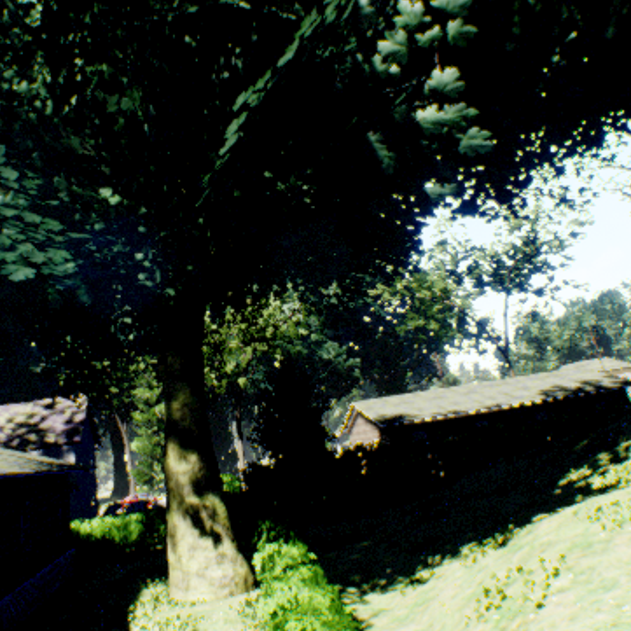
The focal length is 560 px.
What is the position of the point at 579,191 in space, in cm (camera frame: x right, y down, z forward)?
(1663, -830, 3892)

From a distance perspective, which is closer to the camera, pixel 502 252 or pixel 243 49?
pixel 243 49

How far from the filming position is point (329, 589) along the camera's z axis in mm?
9954

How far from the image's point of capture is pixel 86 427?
165ft

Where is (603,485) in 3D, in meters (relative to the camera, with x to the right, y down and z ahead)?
(6.70, 3.96, 15.22)

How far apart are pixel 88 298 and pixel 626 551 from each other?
12.8 meters

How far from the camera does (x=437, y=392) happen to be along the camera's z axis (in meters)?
51.1

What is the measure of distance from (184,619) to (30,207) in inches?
419

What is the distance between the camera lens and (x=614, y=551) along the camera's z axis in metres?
10.2

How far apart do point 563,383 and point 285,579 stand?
4467 centimetres

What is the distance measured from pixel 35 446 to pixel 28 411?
215 inches

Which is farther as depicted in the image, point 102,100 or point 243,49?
point 102,100

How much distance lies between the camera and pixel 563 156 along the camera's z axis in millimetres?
34193

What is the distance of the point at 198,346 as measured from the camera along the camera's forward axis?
59.7ft

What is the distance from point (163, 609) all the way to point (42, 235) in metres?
10.4

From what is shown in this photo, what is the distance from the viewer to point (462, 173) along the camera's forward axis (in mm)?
25080

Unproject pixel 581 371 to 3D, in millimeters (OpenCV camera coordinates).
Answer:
(22484, 4493, 54087)

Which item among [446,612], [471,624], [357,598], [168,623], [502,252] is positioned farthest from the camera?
[502,252]

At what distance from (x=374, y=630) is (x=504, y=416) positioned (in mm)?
37022

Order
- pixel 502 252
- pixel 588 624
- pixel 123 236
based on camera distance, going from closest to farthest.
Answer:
pixel 588 624, pixel 123 236, pixel 502 252

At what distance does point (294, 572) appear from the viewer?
1096 centimetres

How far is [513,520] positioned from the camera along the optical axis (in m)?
16.5
